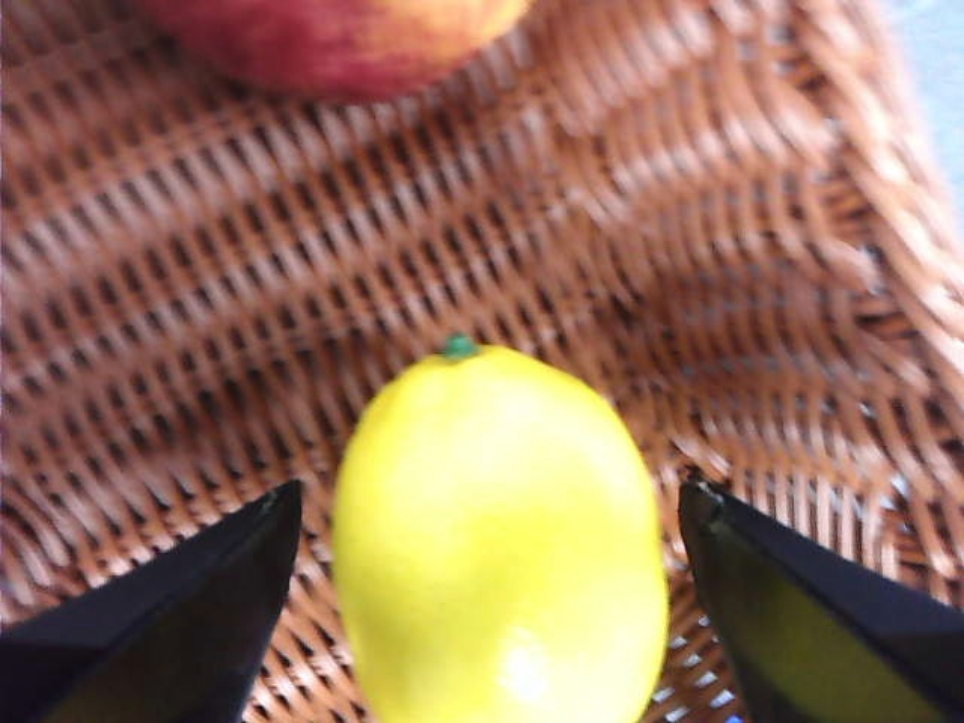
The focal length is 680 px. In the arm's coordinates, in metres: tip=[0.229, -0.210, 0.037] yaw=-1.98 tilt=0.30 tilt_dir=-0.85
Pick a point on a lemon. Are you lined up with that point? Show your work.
Lemon: pixel (499, 556)
Spot straight below the gripper: (493, 500)
Gap right in the image ~ -0.004 m
Gap up in the image ~ 0.001 m
Image right, in the arm's axes = (cos(yaw), sin(yaw)) = (cos(-1.98), sin(-1.98)) = (-0.398, -0.917)
Image up, in the arm's axes = (-sin(yaw), cos(yaw)) = (0.917, -0.398)
Move = gap right * image right + gap up * image up = -0.004 * (-0.398, -0.917) + 0.001 * (0.917, -0.398) = (0.003, 0.003) m
Goal = tip + move = (0.229, -0.210) + (0.003, 0.003) = (0.232, -0.207) m
Length of the move = sqrt(0.003**2 + 0.003**2) = 0.004 m
Lined up (within 0.02 m)? 0.004 < 0.02, so yes
